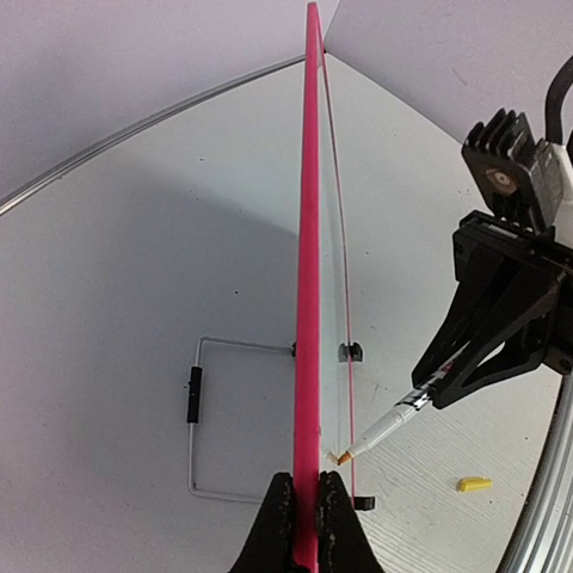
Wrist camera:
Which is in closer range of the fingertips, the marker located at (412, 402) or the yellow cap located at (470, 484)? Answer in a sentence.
That would be the marker.
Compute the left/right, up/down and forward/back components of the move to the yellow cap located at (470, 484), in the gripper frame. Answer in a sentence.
The gripper should go 0.177 m right, 0.287 m down and 0.193 m forward.
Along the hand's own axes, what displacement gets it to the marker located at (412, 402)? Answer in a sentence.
In the end effector's own frame, reaching the marker located at (412, 402) takes a move of 0.046 m right, 0.040 m down and 0.073 m forward.
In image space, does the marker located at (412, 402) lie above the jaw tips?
Yes.
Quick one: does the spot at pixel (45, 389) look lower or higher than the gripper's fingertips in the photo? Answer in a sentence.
The spot at pixel (45, 389) is higher in the photo.
